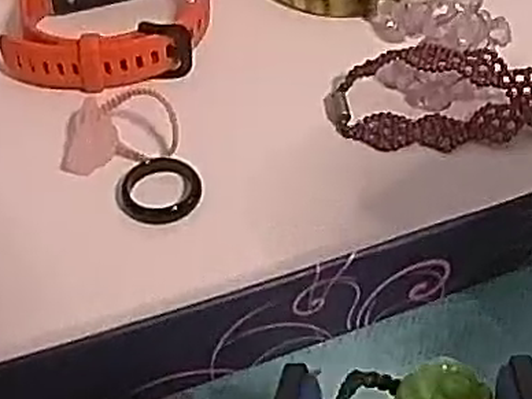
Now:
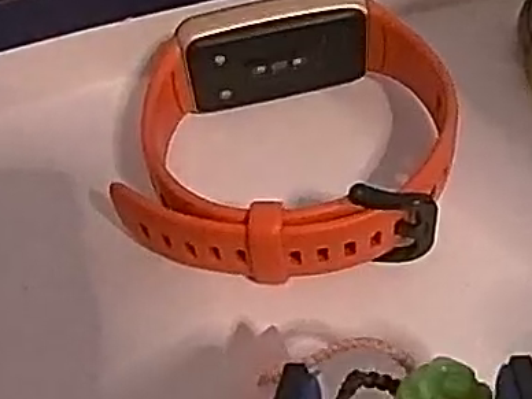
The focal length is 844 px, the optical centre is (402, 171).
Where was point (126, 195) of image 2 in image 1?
[6, 40]
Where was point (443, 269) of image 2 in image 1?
[199, 84]
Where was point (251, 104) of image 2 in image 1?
[88, 8]
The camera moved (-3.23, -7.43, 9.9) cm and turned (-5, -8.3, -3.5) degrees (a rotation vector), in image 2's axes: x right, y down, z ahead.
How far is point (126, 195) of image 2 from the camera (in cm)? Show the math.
In image 1: (6, 40)
Lens distortion: too large to triangulate
Estimated depth ≈ 15.5 cm
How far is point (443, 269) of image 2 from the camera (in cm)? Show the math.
In image 1: (199, 84)
Lens distortion: small
Without the rotation = (199, 84) rotated by (5, 8.3, 3.5) degrees = (331, 3)
Shift in y = 3 - 269 = -266 px
Pixels from centre = 3 - 171 = -168 px
Depth = (focal length × move down - pixels from centre × move ahead) / shift = (844 × (-7.43) - (-168) × 9.9) / (-266) = (-6270.92 - (-1663.2)) / (-266) = -4607.72 / (-266) = 17.3 cm
